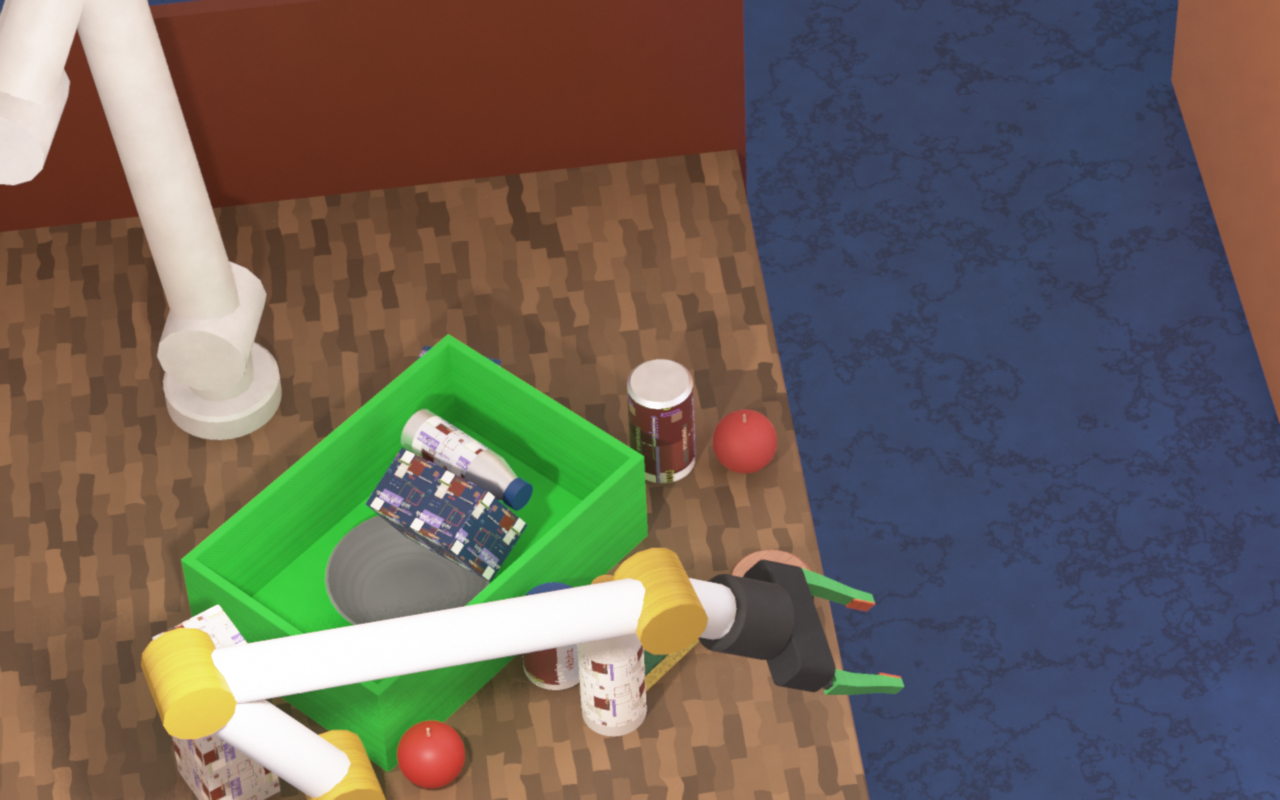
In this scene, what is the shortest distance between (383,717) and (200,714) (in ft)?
1.170

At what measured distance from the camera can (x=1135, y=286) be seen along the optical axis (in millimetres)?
5076

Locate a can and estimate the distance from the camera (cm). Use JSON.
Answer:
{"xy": [662, 419], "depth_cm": 391.2}

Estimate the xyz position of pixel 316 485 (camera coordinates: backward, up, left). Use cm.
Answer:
(-389.8, -8.5, 32.0)

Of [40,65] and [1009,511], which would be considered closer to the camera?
[40,65]

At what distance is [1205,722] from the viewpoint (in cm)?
460.5

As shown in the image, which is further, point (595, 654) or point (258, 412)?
point (258, 412)

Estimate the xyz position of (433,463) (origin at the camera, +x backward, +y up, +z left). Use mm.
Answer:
(-3844, -62, 201)

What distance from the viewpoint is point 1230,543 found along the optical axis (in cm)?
478.4

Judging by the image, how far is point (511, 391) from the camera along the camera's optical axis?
3.938 m

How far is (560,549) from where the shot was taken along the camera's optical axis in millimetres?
3813

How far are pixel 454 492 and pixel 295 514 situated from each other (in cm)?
18.2

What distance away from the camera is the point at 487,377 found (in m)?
3.954

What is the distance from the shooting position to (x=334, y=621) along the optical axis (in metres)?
3.880

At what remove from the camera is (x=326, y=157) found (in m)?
4.240

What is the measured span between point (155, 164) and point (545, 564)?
1.764 ft

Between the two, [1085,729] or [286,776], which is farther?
[1085,729]

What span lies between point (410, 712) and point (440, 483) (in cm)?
23.5
